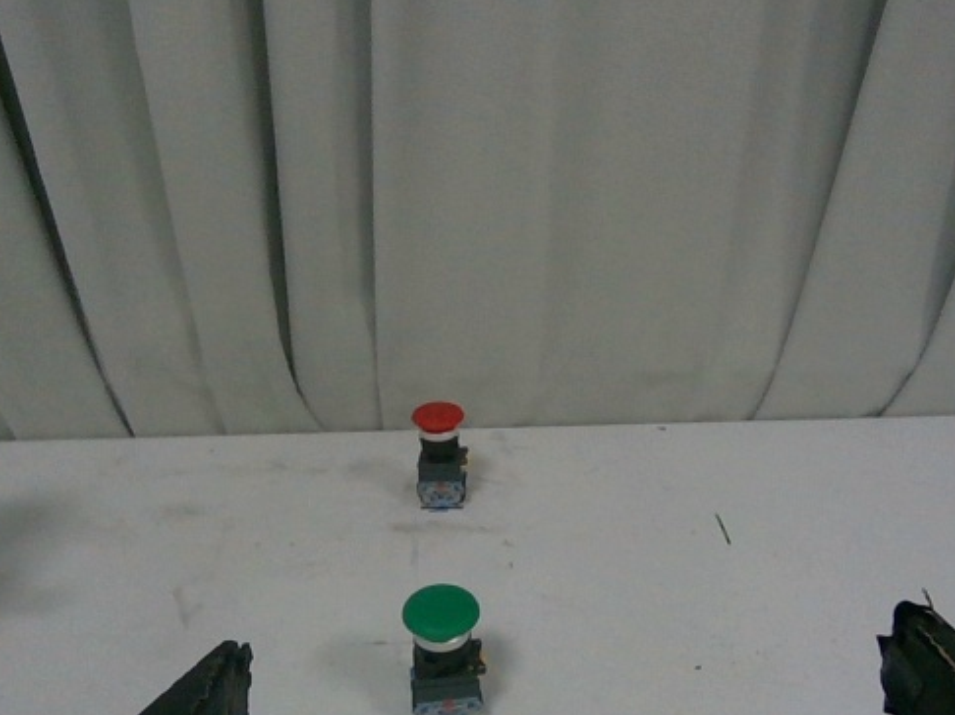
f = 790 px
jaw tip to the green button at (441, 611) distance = 31 cm
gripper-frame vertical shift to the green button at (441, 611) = down by 20 cm
